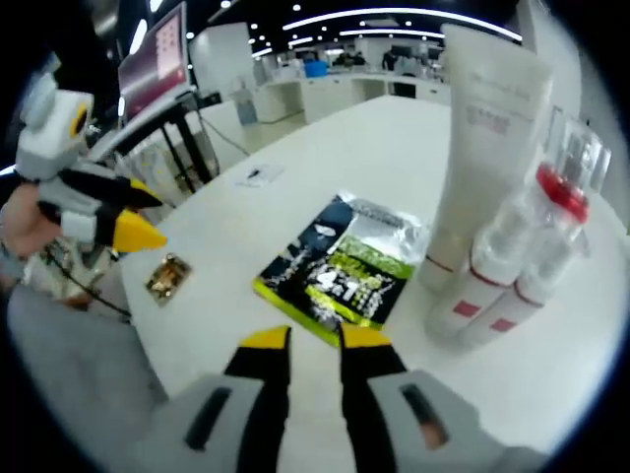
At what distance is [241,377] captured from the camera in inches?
2.42

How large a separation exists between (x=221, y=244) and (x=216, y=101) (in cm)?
422.9

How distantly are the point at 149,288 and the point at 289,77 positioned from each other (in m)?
3.42

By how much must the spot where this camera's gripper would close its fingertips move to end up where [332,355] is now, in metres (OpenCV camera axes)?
(0.001, 0.033, 0.006)

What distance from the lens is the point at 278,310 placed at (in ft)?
0.54

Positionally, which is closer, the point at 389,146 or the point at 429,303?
the point at 429,303

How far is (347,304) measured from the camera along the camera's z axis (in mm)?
158

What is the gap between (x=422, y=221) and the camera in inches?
8.28

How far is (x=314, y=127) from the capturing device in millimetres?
478

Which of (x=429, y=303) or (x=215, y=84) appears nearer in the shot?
(x=429, y=303)

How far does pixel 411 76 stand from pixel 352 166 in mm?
3454

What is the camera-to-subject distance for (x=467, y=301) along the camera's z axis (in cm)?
8.5

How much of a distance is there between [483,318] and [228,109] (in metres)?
2.17

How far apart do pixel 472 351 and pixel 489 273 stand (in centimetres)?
9.7

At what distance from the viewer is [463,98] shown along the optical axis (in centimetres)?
6.2

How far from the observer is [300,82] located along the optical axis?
2.27m

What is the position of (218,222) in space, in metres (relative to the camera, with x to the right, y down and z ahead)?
(-0.133, -0.018, 0.260)

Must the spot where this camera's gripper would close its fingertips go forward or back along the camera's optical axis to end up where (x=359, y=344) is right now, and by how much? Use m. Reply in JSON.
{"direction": "back", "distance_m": 0.037}

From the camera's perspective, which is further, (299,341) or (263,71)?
(263,71)

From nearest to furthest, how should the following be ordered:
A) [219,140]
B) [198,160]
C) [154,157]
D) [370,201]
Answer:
[370,201] < [198,160] < [154,157] < [219,140]

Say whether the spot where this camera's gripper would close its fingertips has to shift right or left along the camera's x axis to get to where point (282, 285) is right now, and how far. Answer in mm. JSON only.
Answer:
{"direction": "left", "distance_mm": 41}

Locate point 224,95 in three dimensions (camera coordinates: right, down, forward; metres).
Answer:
(-1.756, -2.712, 3.031)

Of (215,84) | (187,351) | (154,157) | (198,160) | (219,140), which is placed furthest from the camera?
(215,84)

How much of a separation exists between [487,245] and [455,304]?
45 mm

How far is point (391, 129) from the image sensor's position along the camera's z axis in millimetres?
423

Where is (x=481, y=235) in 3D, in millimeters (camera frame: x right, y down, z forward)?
(76, 0, 72)

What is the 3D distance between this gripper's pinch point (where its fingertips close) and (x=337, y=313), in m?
0.03
